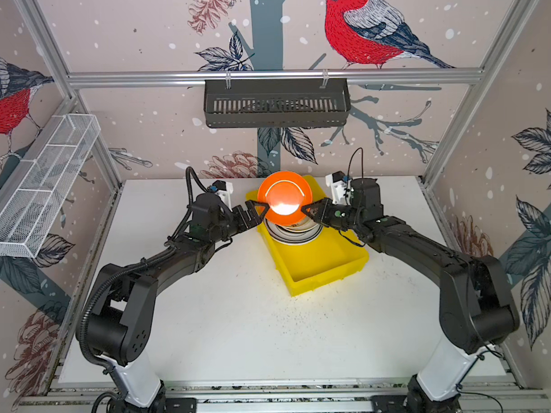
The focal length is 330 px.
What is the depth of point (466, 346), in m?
0.492
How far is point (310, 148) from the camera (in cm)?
120.5
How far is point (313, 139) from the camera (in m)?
1.179
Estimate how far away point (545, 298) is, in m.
0.758
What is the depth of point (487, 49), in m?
0.922
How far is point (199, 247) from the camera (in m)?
0.685
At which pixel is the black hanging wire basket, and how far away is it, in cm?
(229, 103), 97.1 cm
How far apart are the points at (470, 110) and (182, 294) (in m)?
1.055
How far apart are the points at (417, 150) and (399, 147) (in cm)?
6.9
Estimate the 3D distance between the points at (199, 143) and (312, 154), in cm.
41.7
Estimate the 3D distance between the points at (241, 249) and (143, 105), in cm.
56.3
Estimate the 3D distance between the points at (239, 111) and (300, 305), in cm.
64.7
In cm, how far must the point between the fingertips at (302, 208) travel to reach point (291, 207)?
2.9
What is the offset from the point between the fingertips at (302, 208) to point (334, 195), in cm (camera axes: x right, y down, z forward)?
7.4, -3.4, -7.0
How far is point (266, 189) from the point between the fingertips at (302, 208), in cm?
11.4
